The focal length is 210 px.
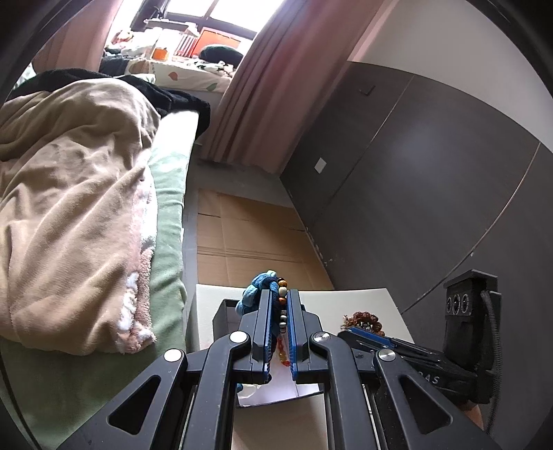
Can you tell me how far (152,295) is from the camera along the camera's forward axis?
23.6 centimetres

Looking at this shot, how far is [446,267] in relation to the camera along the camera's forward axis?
0.604 m

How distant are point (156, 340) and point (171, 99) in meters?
0.961

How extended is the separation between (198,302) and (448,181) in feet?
2.971

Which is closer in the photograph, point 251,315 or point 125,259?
point 251,315

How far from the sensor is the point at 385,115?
0.888m

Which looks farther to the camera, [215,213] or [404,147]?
[215,213]

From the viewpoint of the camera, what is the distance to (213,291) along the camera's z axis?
28.2cm

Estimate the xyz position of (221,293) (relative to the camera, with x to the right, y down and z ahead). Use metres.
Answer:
(-0.080, 0.074, 0.286)

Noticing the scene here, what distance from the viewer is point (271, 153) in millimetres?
1539

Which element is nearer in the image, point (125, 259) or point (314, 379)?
point (314, 379)

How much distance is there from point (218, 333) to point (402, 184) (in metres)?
0.933

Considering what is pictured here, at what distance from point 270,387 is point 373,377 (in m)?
0.202

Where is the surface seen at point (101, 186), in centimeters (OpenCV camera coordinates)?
(-26.2, -8.0, 22.7)

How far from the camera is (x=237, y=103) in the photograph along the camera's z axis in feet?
3.793

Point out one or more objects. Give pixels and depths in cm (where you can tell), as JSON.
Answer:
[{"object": "beaded bracelet", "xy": [282, 294]}, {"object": "bed", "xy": [166, 193], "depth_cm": 39.0}]

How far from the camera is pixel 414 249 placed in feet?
2.417

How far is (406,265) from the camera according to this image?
0.758 meters
